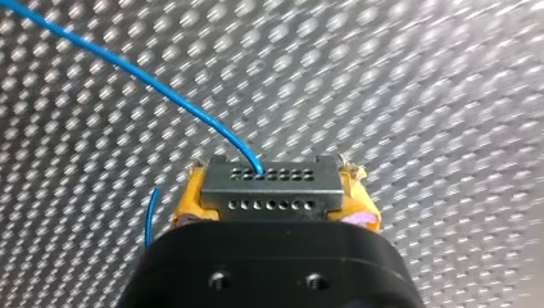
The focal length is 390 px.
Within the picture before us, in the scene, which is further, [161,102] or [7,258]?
[7,258]

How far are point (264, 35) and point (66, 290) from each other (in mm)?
350

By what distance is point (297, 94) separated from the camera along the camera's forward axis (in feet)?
0.95

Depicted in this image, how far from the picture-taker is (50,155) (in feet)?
1.11

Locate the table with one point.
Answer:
[416, 96]

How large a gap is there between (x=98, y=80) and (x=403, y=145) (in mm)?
245

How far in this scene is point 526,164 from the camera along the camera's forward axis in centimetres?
31.7

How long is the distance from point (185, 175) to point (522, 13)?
279 mm

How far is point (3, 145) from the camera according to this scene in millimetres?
341

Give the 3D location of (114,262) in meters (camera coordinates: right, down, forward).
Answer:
(-0.160, 0.098, 0.391)

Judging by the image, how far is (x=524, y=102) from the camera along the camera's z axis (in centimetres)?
29.3

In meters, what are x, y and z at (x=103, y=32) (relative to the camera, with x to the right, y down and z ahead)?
(-0.125, -0.097, 0.285)

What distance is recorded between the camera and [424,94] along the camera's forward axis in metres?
0.29

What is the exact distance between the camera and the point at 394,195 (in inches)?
13.18

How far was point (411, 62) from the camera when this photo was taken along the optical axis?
0.906 ft

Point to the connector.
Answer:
(271, 189)

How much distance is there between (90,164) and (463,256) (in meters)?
0.35
